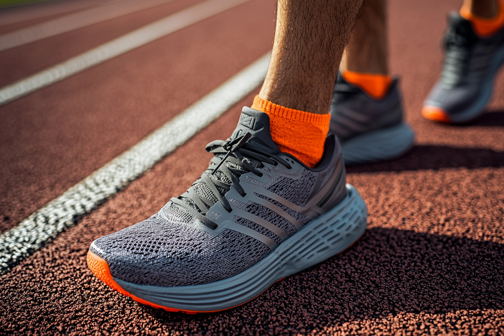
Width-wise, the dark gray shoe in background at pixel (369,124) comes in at twelve centimetres.
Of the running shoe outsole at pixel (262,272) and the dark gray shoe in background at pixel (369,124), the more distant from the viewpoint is the dark gray shoe in background.
